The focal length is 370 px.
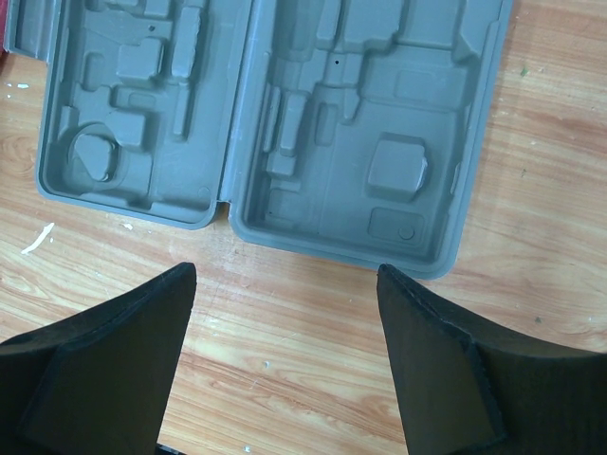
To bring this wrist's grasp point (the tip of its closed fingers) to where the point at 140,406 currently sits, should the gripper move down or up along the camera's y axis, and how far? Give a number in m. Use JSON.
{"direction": "down", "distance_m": 0.030}

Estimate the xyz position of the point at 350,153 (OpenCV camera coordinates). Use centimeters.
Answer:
(2.8, -4.1, 20.9)

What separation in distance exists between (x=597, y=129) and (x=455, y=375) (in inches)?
7.48

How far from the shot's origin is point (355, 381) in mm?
221

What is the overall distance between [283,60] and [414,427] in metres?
0.186

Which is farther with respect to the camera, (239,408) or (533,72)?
(239,408)

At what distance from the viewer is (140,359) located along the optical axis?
0.100 m

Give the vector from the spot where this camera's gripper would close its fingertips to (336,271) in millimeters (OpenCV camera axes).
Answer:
(28, 8, 71)

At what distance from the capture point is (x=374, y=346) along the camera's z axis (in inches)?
8.59

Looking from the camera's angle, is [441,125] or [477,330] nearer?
[477,330]

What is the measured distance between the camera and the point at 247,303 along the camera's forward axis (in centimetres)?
23.1

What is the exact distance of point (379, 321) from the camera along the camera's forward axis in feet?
0.712

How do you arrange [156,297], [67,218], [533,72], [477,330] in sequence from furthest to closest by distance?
1. [67,218]
2. [533,72]
3. [156,297]
4. [477,330]

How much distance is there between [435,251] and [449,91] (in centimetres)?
8.7

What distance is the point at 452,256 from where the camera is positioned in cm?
18.4

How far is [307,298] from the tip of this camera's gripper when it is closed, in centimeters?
8.0

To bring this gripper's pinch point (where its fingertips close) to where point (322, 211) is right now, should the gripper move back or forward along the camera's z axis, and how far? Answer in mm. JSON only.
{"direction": "forward", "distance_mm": 64}

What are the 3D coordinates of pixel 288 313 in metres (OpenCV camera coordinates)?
(-0.007, 0.054, 0.226)

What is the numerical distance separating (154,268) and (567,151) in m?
0.253

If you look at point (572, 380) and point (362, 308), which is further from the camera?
point (362, 308)

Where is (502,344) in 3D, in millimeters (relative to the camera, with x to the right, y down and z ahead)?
(39, 23, 71)

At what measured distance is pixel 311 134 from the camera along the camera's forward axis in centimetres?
20.9

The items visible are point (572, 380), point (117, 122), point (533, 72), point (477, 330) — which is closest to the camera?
point (572, 380)

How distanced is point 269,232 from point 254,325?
0.066 m

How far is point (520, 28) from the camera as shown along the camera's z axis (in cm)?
19.8

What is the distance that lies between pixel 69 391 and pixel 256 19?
196 mm

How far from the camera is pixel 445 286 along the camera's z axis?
21.0 centimetres
